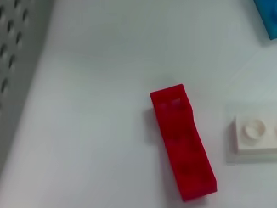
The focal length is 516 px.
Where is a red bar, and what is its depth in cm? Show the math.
Pixel: (182, 154)
Opposite edges: (165, 88), (201, 197)
Apparent span = √((201 - 165)² + (197 - 88)²) = 115 px
Real span ≈ 4.9 cm
Depth = focal length × real span / apparent span = 516 × 4.9 / 115 = 22.0 cm
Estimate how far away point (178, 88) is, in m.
0.226
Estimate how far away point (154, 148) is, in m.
0.228
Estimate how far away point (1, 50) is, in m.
0.192
